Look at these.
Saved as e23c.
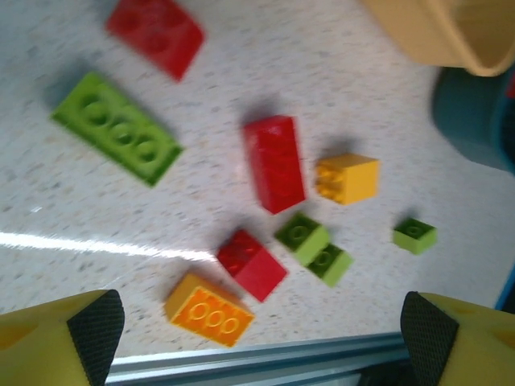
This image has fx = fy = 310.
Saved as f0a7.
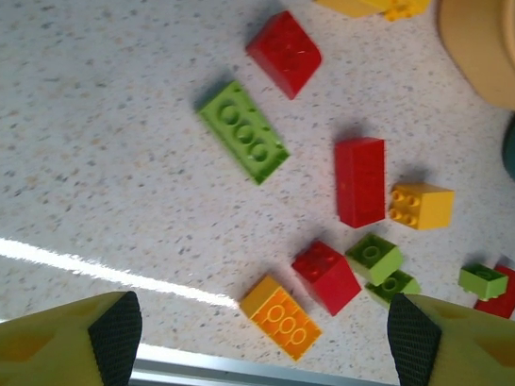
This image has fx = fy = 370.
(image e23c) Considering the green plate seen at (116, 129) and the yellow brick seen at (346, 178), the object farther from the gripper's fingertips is the yellow brick.
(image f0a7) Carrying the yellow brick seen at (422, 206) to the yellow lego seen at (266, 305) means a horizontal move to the left in the frame.
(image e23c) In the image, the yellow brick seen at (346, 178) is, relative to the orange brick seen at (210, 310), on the right.
